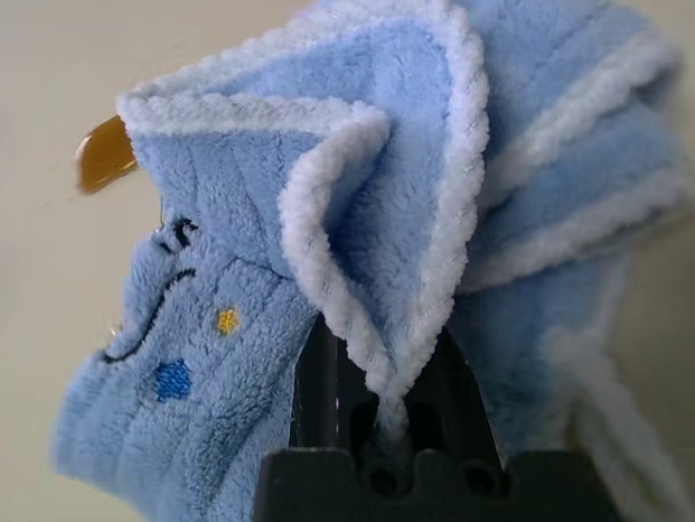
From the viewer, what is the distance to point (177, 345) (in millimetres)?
125

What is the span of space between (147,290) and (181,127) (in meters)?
0.05

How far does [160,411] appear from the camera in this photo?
0.12 m

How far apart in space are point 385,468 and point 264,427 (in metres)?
0.06

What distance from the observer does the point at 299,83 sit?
13.0 centimetres

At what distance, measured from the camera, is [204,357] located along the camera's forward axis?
0.405 ft

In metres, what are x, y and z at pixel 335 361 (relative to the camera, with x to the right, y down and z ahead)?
(-0.003, 0.020, 0.089)

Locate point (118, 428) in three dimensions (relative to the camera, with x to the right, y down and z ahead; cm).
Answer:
(-6.5, 4.7, 12.2)

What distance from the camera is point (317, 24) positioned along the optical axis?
0.14 meters

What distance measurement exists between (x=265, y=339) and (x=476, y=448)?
65 mm

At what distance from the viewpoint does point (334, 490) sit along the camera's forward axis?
0.195ft

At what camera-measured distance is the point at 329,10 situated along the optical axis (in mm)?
137

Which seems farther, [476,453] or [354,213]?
[354,213]

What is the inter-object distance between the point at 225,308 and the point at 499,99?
0.09 metres

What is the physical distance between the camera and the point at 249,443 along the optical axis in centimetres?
12.0

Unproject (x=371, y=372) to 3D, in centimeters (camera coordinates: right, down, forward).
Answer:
(0.5, 2.2, 8.6)

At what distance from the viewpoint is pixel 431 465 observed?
2.50 inches

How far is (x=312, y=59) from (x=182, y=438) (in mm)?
115

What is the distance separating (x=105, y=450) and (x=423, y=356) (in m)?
0.10

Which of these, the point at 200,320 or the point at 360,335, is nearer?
the point at 360,335
